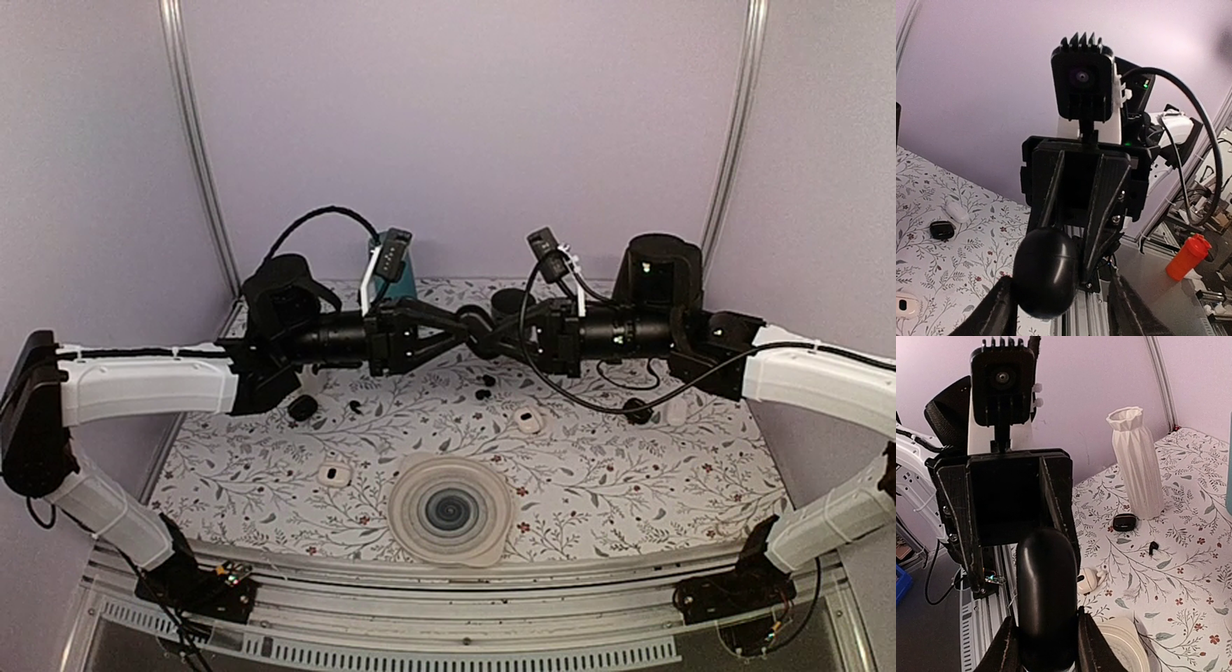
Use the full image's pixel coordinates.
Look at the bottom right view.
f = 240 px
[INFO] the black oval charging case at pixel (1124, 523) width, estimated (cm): 5
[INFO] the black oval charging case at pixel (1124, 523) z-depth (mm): 502
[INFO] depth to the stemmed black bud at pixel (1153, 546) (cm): 44
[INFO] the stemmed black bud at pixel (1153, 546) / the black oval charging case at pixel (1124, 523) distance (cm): 9
